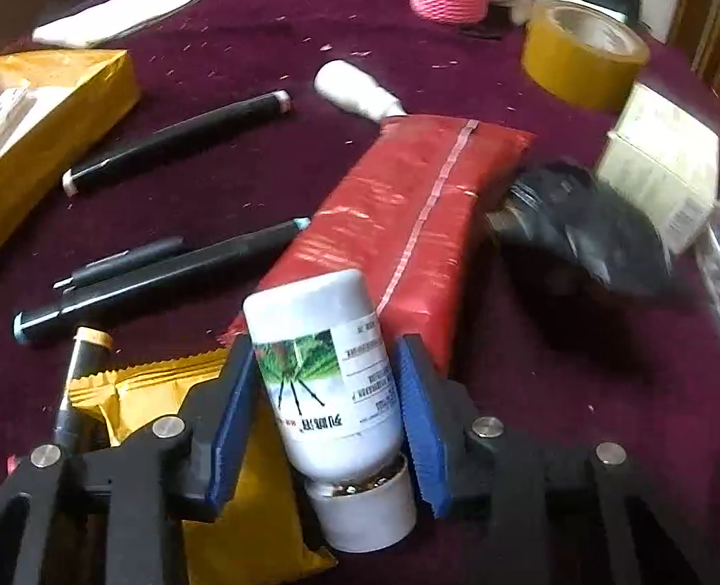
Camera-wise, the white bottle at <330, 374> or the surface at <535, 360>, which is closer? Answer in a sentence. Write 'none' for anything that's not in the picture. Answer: The white bottle at <330, 374> is in front.
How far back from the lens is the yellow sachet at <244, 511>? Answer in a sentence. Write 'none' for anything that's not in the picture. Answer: The camera is 9.8 centimeters from the yellow sachet at <244, 511>.
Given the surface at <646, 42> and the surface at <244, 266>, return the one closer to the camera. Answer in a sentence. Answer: The nearer one is the surface at <244, 266>.
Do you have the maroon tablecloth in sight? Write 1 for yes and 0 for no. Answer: 1
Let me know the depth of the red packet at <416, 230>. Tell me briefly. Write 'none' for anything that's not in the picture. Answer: Somewhere near 15.4 centimeters.
